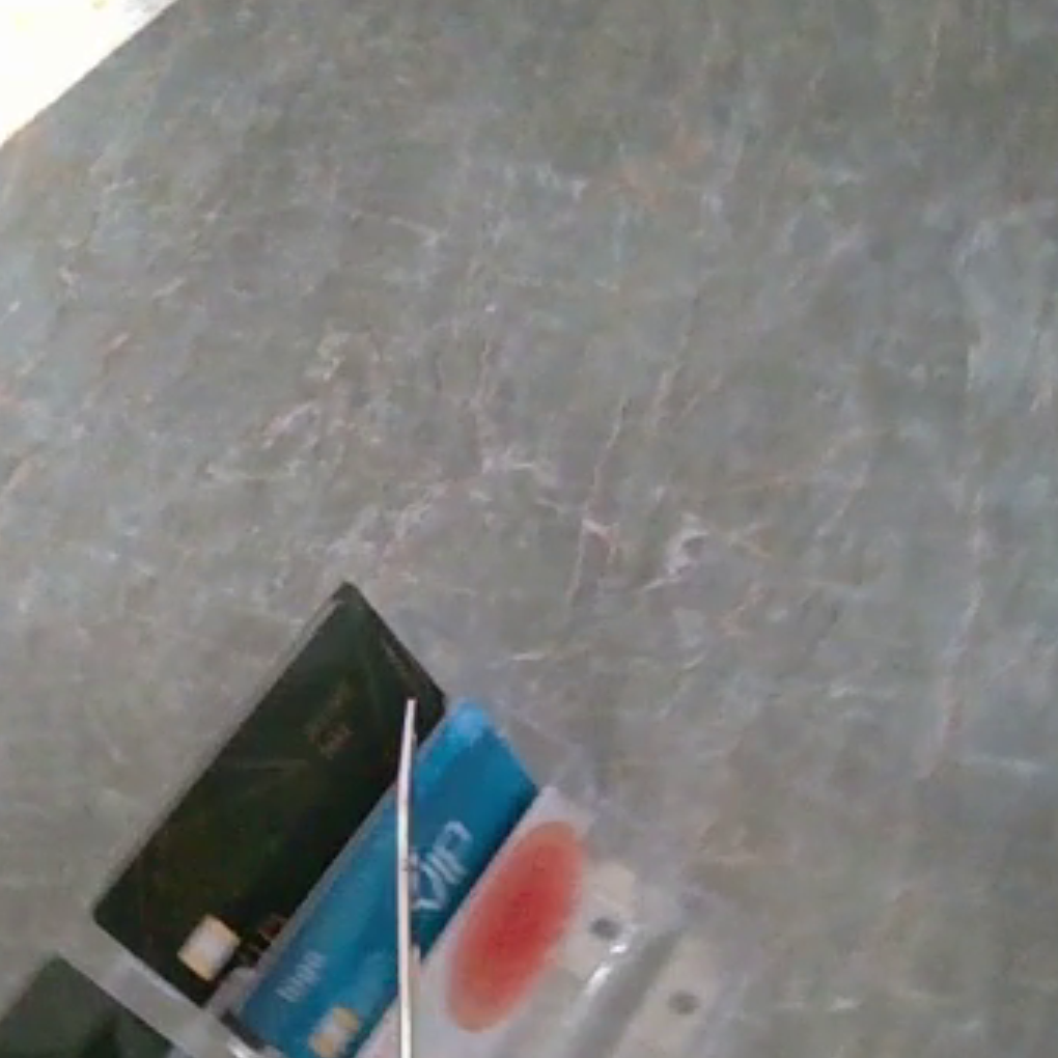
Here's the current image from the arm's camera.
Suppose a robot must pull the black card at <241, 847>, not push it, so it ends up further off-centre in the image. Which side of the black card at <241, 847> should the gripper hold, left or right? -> left
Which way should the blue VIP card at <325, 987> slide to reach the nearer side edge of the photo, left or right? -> left
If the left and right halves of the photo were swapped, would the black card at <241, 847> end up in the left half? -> no
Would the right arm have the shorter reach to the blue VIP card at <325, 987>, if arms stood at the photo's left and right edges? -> no
